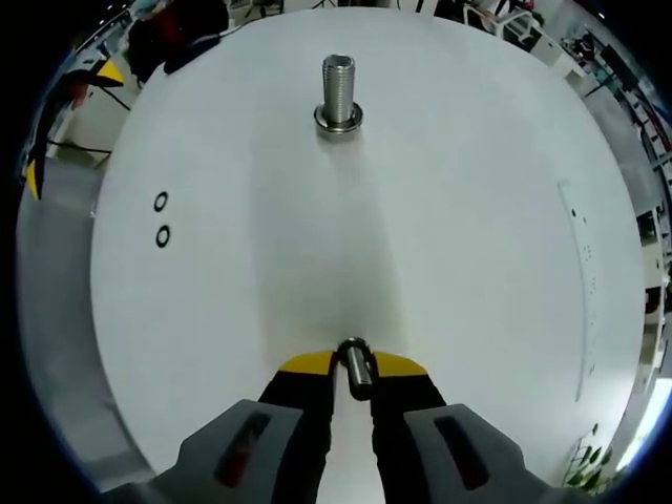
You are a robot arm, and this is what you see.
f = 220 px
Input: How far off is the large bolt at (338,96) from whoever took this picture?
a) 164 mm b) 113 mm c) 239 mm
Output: b)
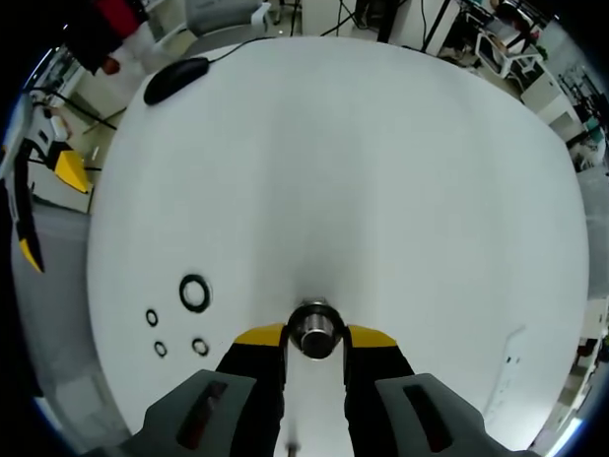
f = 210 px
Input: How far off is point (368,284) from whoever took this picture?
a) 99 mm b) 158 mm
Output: b)
